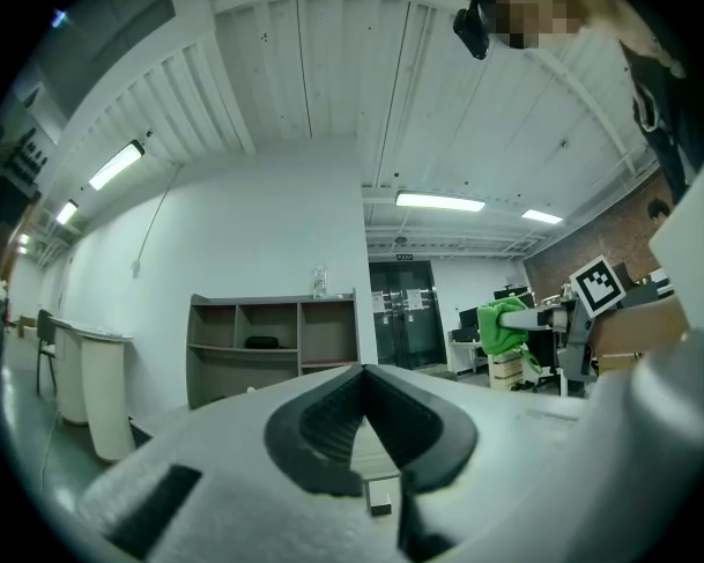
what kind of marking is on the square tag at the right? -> black and white fiducial-style pattern
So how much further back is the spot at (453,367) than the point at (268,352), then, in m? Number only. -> 2.39
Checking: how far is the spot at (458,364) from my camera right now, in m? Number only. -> 3.09
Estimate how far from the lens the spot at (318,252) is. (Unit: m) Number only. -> 0.99
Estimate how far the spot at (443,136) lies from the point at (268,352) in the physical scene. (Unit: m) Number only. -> 2.36
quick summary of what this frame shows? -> A fisheye wrist view of a dark-tipped gripper in a workspace, with a cubby unit against a white wall, a green cloth on the right and a person at the upper right.
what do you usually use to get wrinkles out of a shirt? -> an iron
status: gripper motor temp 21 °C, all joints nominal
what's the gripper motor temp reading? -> The gripper motor temp is 21 °C.
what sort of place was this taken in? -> It's an indoor office or lab space with white walls and strip lights.
